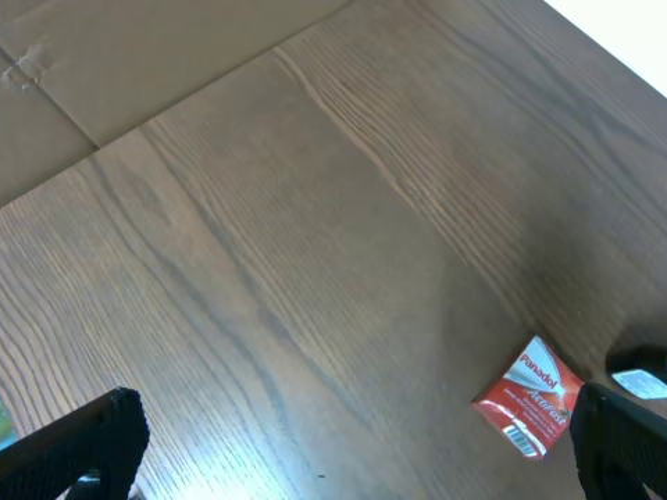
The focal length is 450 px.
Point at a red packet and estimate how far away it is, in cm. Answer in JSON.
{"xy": [528, 403], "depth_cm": 39.7}
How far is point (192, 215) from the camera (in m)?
0.502
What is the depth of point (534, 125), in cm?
54.5
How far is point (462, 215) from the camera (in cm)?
50.2
